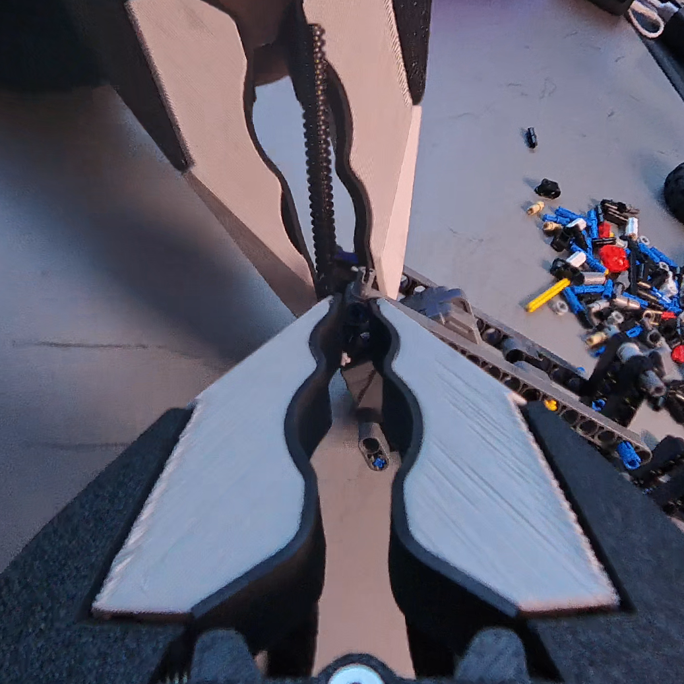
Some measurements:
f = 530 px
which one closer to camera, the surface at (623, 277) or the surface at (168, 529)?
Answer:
The surface at (168, 529) is in front.
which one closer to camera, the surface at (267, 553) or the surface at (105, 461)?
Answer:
The surface at (267, 553) is in front.
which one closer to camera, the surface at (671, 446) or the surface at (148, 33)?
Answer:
The surface at (148, 33) is in front.
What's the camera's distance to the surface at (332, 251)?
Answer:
Approximately 6.4 in.
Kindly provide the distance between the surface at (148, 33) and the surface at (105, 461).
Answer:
I'd say 5.0 in.
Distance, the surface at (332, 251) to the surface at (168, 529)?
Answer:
roughly 4.2 in
